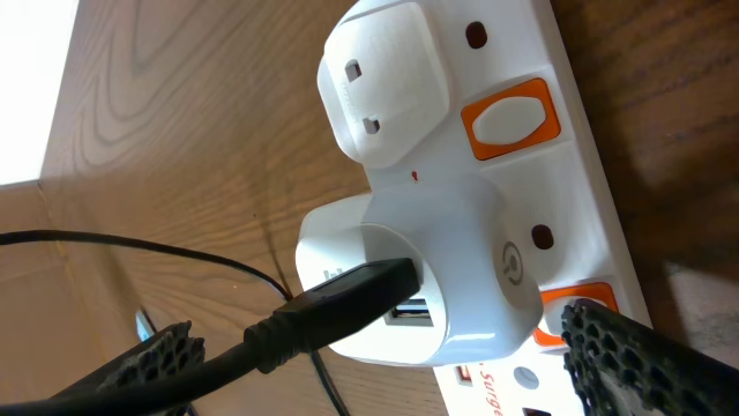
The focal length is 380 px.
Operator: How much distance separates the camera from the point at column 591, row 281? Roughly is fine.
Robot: 4 inches.
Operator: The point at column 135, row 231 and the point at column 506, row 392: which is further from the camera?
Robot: The point at column 135, row 231.
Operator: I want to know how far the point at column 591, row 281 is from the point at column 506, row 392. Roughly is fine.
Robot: 2 inches.
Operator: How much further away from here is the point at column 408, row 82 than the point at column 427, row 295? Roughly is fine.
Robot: 1 inch.
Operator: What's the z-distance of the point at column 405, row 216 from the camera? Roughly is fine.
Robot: 3 inches.
